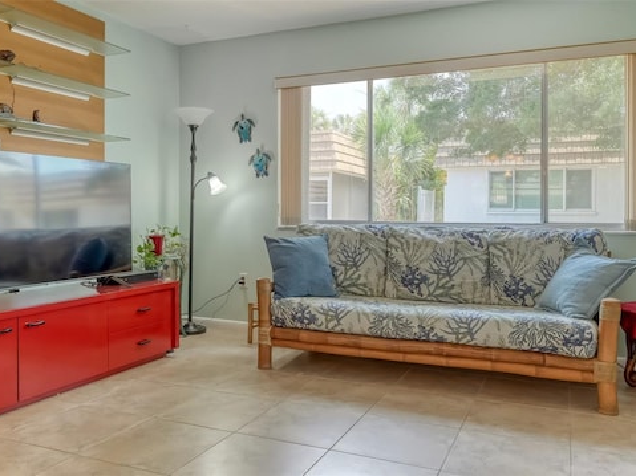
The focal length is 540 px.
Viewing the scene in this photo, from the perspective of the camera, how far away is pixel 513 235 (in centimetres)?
358

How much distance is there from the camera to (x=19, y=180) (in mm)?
2844

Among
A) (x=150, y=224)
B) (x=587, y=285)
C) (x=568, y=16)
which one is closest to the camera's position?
(x=587, y=285)

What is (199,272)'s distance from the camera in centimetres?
485

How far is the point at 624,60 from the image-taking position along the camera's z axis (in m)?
3.63

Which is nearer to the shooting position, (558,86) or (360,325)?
(360,325)

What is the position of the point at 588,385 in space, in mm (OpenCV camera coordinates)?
(1588, 865, 3204)

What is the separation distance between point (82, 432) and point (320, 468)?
1129 mm

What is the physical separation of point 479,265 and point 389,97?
1558 mm

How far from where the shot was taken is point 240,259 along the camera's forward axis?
470 centimetres

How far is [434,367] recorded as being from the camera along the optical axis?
3539mm

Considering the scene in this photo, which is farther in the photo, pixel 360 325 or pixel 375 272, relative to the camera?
pixel 375 272

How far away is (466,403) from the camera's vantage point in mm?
2872

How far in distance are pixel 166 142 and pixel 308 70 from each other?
141 cm

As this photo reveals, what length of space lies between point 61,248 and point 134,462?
1504mm

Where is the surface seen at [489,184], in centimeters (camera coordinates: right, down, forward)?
(125, -39, 398)

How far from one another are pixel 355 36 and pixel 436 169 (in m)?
1.24

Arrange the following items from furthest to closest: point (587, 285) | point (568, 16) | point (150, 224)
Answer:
point (150, 224)
point (568, 16)
point (587, 285)

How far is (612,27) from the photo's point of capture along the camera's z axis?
141 inches

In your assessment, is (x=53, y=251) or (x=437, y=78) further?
(x=437, y=78)

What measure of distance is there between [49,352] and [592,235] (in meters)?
3.27

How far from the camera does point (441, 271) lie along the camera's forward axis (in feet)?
12.0

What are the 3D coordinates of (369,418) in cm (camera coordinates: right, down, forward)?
(25, 89, 265)
